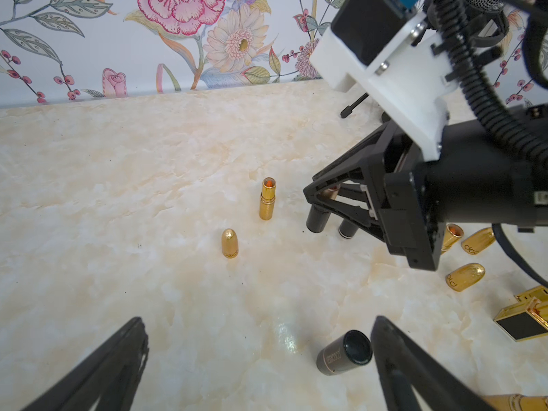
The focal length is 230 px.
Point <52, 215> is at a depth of 27 cm.
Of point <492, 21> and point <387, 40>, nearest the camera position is point <387, 40>.
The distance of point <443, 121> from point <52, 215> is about 40 cm.
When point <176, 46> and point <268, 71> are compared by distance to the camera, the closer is point <176, 46>.
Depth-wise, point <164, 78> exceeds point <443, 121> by 35 cm.
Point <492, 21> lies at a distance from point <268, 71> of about 39 cm.
